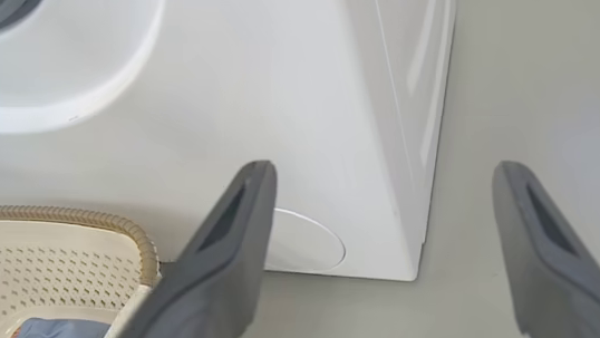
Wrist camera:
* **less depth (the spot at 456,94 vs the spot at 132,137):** The spot at 132,137.
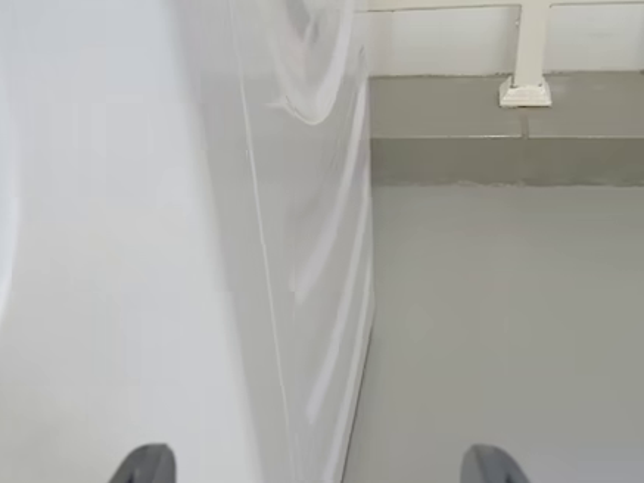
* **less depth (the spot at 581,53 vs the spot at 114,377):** The spot at 114,377.
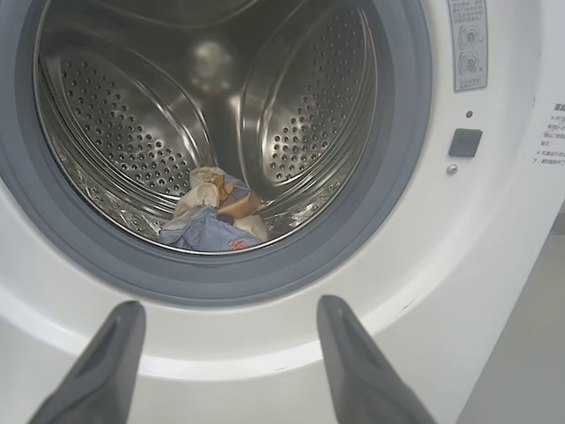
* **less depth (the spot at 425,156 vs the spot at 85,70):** The spot at 425,156.
